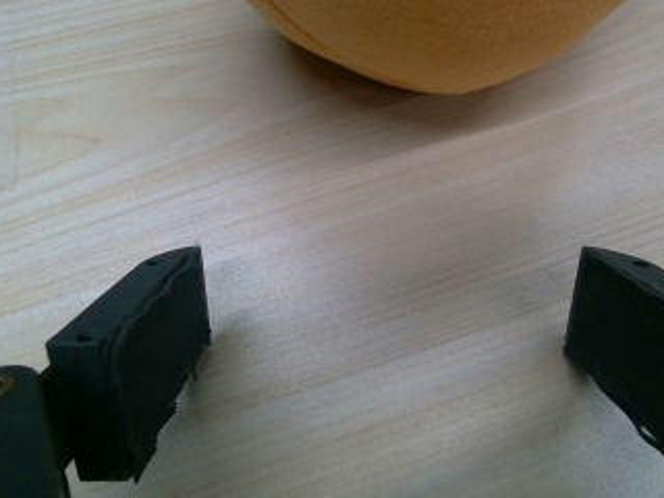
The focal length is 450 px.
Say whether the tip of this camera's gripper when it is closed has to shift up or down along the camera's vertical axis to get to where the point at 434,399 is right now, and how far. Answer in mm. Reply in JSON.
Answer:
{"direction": "down", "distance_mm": 27}

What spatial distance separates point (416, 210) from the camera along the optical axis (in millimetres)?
119

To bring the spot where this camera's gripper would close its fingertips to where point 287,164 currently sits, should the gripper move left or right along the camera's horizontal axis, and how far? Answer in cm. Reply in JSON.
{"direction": "left", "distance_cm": 2.7}

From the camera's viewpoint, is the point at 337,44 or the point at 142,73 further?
the point at 142,73

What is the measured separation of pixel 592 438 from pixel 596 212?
5.7 centimetres

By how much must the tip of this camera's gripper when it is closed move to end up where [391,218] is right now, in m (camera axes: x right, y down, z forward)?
(0.001, -0.014, 0.006)

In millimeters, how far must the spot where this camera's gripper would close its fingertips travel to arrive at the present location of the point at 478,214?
29

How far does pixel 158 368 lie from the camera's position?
0.08 meters

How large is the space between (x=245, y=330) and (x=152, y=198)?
1.90 inches

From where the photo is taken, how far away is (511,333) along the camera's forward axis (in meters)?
0.10

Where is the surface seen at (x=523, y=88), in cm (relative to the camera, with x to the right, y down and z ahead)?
(6.0, -5.0, 13.7)

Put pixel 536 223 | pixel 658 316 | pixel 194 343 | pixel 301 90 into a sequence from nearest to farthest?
pixel 658 316 < pixel 194 343 < pixel 536 223 < pixel 301 90

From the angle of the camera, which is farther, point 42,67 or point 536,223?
point 42,67

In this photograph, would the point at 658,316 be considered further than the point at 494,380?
No

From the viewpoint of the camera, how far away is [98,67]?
5.96 inches

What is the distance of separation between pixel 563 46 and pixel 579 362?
0.241ft

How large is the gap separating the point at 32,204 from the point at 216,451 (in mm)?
87

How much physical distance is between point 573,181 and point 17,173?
15.8 cm

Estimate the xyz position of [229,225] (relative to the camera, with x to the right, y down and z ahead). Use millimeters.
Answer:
(-27, -6, 121)

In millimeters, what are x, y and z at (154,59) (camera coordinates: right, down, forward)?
(-59, -64, 152)

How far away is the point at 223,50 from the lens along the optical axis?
15.2 cm

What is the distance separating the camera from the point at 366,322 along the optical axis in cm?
10.6

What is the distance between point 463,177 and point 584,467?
7.4 centimetres

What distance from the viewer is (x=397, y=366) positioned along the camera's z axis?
0.10 m

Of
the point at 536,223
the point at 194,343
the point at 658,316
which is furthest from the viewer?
the point at 536,223

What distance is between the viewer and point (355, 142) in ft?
0.43

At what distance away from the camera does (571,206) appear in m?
0.12
